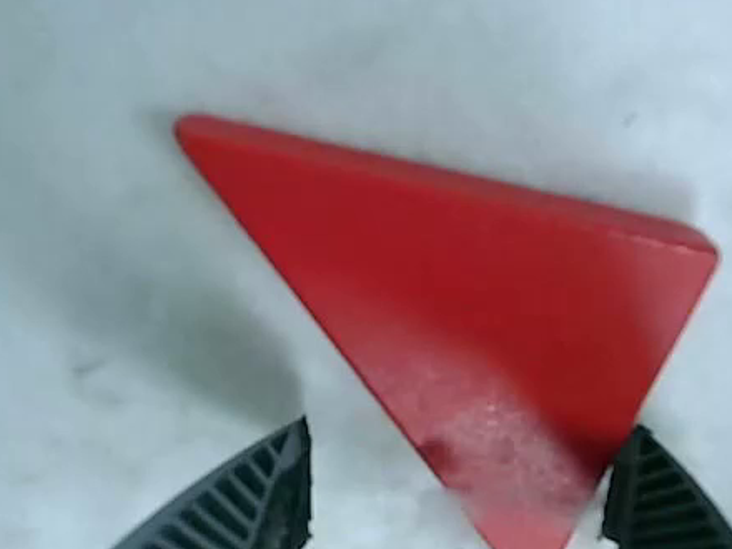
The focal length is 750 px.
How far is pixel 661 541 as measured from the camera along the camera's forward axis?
0.095 m

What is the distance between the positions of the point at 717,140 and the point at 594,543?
72 mm

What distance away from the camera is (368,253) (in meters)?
0.098

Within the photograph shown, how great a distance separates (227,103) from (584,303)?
5.4cm

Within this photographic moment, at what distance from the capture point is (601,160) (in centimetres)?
9.8

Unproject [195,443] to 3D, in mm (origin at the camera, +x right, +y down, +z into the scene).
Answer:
(-29, 28, 124)

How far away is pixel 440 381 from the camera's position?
0.361 ft

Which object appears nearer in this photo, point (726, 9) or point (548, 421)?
point (726, 9)

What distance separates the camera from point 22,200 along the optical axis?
10.5 centimetres

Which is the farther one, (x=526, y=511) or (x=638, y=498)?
(x=526, y=511)

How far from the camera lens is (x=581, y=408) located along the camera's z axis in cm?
11.0

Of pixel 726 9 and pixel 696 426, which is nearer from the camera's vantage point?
pixel 726 9

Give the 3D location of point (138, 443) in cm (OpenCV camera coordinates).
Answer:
(-3.8, 2.8, 12.5)

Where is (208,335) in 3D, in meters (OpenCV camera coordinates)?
(-0.024, 0.009, 0.114)

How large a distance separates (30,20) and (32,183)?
0.071ft

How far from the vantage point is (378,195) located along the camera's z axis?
0.094m

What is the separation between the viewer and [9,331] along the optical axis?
11.5 cm

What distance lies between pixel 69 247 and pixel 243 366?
3.1cm

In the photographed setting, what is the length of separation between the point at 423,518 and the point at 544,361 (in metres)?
0.041

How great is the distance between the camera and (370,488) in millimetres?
127
